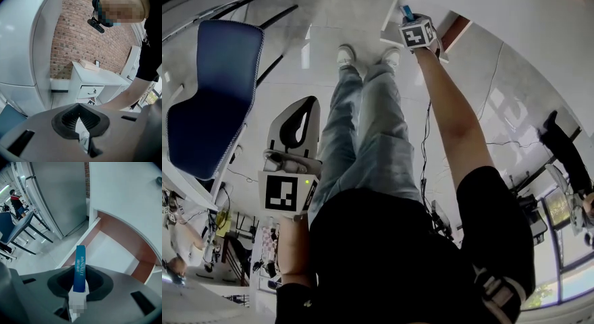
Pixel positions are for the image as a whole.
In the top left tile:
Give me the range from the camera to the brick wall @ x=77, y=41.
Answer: About 62.4 centimeters.
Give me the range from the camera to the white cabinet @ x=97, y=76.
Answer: About 52.8 centimeters.
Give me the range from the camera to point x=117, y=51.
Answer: About 96.7 centimeters.
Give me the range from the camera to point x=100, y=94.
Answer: About 121.8 centimeters.
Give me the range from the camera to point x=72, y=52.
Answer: About 70.1 centimeters.
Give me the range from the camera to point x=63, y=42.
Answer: About 56.7 centimeters.
